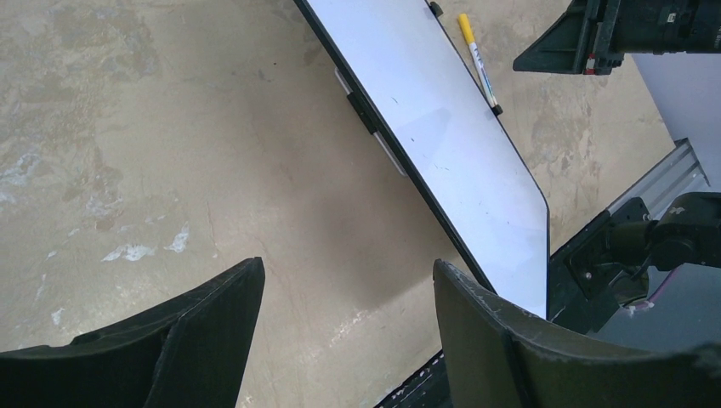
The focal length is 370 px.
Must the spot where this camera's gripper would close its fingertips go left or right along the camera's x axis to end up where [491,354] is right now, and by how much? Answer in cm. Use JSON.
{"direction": "right", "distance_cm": 3.6}

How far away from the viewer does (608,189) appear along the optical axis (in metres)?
0.573

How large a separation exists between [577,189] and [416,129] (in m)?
0.405

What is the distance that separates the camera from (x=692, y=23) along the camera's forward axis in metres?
0.318

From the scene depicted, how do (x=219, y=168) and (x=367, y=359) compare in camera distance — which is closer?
(x=219, y=168)

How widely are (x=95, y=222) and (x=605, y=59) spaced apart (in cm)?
50.3

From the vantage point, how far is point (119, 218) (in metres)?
0.324

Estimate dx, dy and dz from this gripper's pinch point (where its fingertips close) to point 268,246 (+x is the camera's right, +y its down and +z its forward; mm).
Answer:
(-91, 16, 220)

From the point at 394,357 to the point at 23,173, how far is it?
1.265 ft

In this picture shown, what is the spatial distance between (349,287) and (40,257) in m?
0.273

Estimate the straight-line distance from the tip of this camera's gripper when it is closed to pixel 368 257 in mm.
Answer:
261

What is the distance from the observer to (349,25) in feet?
0.805

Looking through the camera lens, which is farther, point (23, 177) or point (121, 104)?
point (121, 104)

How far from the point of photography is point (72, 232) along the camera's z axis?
1.017 feet

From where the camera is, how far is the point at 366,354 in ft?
1.279

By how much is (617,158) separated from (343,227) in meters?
0.487

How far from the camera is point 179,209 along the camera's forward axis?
0.343 metres

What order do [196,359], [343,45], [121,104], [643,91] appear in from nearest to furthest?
[196,359] → [343,45] → [121,104] → [643,91]

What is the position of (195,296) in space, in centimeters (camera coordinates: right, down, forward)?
(-4.8, 2.5, 10.1)

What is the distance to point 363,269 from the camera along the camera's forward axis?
402 mm

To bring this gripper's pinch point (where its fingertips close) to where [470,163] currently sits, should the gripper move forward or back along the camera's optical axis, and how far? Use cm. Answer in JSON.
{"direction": "forward", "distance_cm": 16.8}

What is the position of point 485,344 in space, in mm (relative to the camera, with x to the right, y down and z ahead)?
(28, 32, 84)

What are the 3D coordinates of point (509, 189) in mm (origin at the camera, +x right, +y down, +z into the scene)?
(144, -17, 367)

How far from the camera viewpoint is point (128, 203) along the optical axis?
32.9 centimetres

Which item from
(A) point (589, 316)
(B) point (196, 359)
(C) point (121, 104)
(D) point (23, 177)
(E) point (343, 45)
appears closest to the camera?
(B) point (196, 359)

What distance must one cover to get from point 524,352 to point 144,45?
16.52 inches

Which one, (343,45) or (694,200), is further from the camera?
(694,200)
